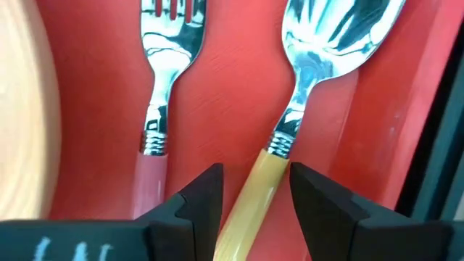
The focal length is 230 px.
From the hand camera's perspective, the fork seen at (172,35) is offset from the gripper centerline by 59 mm up.
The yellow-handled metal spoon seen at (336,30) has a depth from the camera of 94 mm.
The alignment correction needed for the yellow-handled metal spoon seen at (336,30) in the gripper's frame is 32 mm right and 61 mm up.
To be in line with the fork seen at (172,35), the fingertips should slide 36 mm left.
